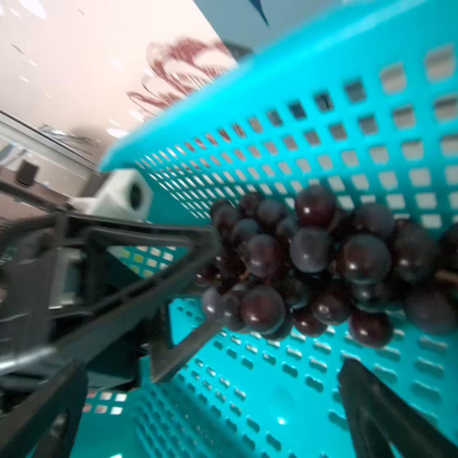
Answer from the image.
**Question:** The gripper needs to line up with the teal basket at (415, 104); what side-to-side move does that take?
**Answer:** right: 2.6 in

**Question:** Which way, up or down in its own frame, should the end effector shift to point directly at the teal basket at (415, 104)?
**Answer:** up

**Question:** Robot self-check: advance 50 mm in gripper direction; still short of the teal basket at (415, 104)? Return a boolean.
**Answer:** false

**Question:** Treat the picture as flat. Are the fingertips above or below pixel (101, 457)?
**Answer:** above

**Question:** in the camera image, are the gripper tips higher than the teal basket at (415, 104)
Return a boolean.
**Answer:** false

